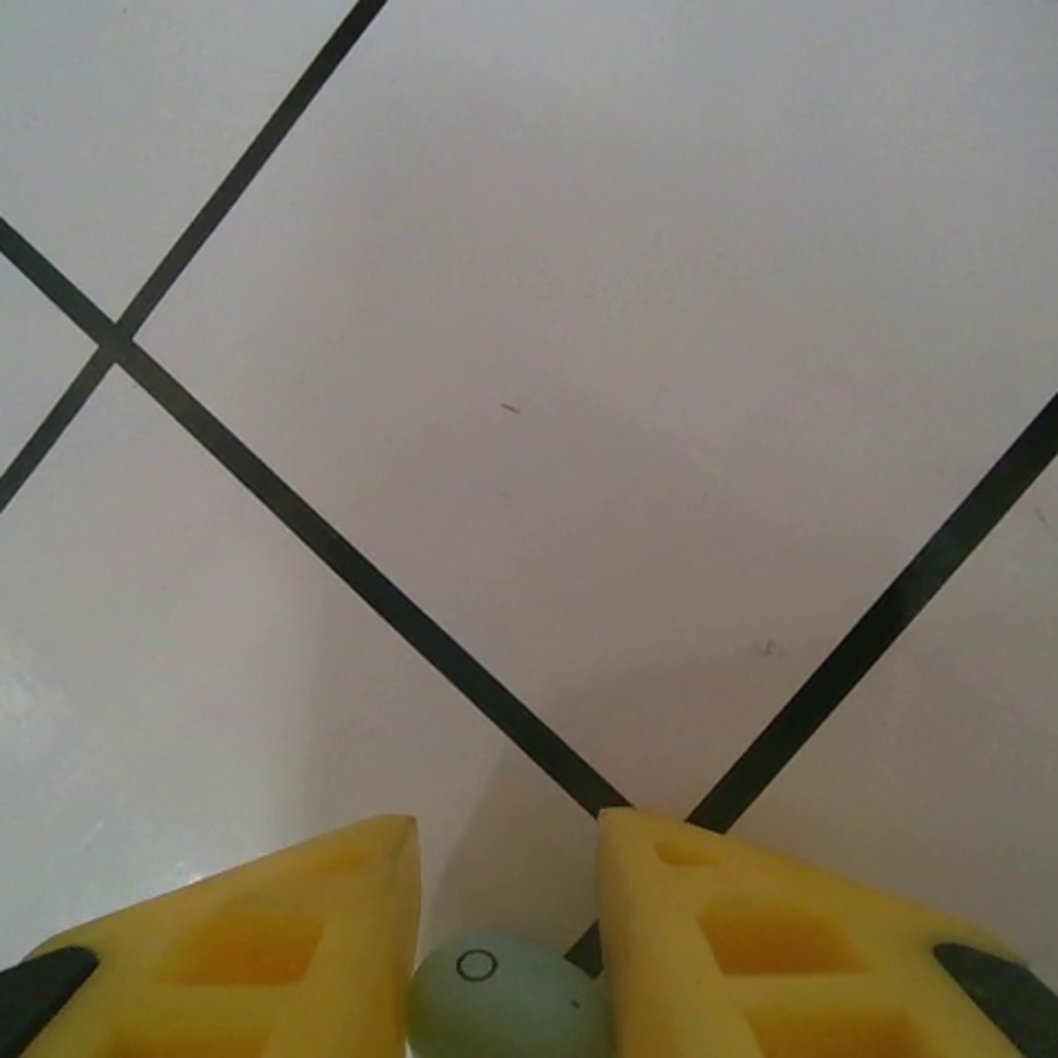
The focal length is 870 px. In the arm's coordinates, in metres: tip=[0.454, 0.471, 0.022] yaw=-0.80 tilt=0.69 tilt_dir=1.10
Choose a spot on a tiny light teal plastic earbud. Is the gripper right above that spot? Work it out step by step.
Tiny light teal plastic earbud: pixel (503, 1006)
Where the gripper would land: (519, 853)
Error right in the picture ≈ 0.001 m
Error up in the picture ≈ -0.012 m
Picture right, in the arm's axes = (cos(yaw), sin(yaw)) = (cos(-0.80), sin(-0.80)) = (0.697, -0.717)
Picture up, in the arm's axes = (-sin(yaw), cos(yaw)) = (0.717, 0.697)
Move = error right * picture right + error up * picture up = 0.001 * (0.697, -0.717) + (-0.012) * (0.717, 0.697) = (-0.008, -0.009) m
New position = tip + move = (0.454, 0.471) + (-0.008, -0.009) = (0.446, 0.462) m
Distance to move = sqrt((-0.008)^2 + (-0.009)^2) = 0.012 m
Lined up (within 0.02 m)? 0.012 < 0.02, so yes
